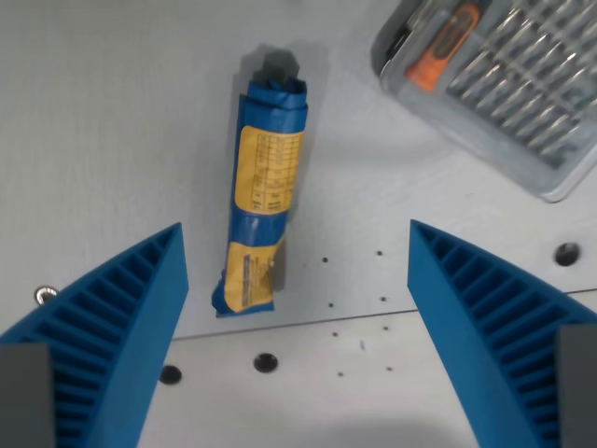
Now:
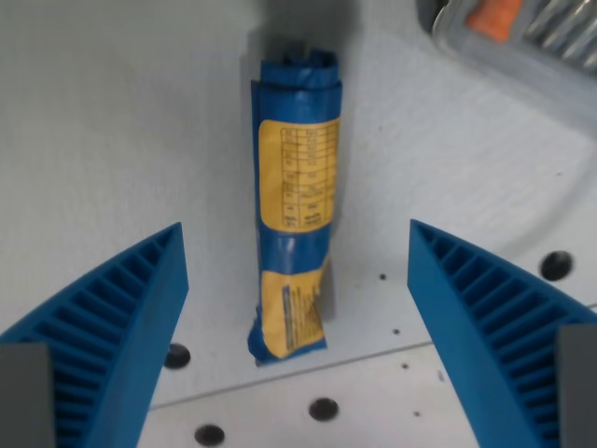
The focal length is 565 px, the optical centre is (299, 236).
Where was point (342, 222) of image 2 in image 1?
[298, 212]
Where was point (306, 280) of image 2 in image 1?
[263, 252]
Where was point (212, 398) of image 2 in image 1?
[175, 343]
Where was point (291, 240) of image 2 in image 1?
[256, 219]
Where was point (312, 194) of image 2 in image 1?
[275, 186]
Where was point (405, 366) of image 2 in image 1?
[335, 334]
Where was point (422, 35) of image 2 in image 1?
[373, 78]
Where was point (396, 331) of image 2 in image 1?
[331, 305]
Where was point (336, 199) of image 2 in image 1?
[294, 193]
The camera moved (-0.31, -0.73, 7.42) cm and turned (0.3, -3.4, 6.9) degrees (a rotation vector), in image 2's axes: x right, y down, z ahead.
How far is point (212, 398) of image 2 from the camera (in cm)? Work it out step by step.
Match in image 1: (175, 343)
Lens distortion: small
Without the rotation = (175, 343) rotated by (-0.3, 3.4, -6.9) degrees = (223, 357)
Shift in y = 357 - 398 = -41 px
Pixels from centre = 357 - 236 = 121 px
Depth = (focal length · move down - pixels from centre · move ahead) / shift = (565 · (-0.73) - 121 · 7.42) / (-41) = (-412.45 - 897.82) / (-41) = -1310.27 / (-41) = 32.0 cm
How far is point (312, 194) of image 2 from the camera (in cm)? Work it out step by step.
Match in image 1: (275, 186)
Lens distortion: small
Without the rotation = (275, 186) rotated by (-0.3, 3.4, -6.9) degrees = (303, 190)
Shift in x = 303 - 312 = -9 px, too small to triangulate
Depth by eye ≈ 24.0 cm
